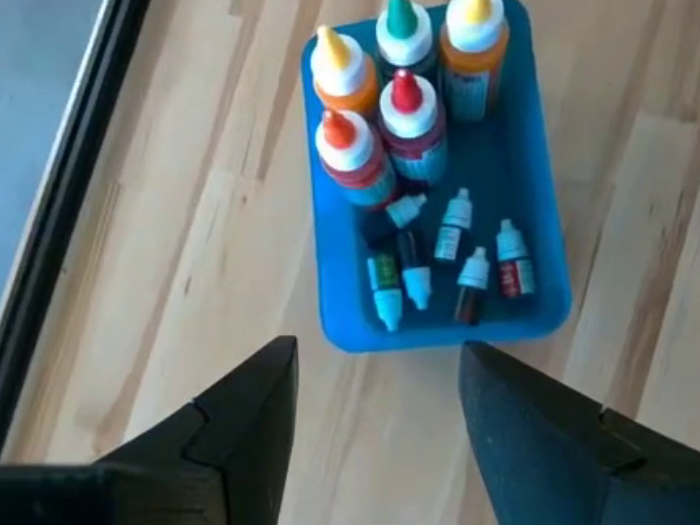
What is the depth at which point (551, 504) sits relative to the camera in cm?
7.1

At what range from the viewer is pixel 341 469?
331mm

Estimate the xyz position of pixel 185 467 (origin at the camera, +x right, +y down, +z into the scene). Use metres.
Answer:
(-0.018, 0.023, 0.057)

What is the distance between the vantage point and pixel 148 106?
39.8 cm

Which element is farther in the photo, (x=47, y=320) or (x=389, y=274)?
(x=47, y=320)

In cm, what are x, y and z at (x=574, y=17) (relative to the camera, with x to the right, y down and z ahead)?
(14.4, -15.7, 34.0)

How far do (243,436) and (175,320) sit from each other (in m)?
0.325

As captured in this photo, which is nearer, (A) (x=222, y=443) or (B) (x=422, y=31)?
(A) (x=222, y=443)

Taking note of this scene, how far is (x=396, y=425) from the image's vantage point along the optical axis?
0.328 meters

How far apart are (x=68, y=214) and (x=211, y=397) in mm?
373

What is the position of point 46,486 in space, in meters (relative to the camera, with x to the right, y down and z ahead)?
(-0.020, 0.015, 0.033)

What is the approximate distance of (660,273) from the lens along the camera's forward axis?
0.309 meters

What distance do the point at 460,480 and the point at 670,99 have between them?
0.263 metres

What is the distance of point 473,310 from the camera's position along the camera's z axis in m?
0.310

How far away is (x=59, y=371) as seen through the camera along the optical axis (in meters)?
0.383

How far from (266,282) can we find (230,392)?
28.4cm

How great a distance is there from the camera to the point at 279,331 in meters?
0.352

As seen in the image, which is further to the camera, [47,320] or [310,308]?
[47,320]

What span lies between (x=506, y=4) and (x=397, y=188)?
4.59 inches

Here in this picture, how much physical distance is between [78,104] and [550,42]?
33.7 centimetres

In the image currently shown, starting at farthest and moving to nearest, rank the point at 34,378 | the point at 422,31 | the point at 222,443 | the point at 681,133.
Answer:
the point at 34,378 > the point at 681,133 > the point at 422,31 > the point at 222,443

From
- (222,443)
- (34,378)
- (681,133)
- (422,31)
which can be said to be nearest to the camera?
(222,443)

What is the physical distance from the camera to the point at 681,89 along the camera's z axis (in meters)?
0.321
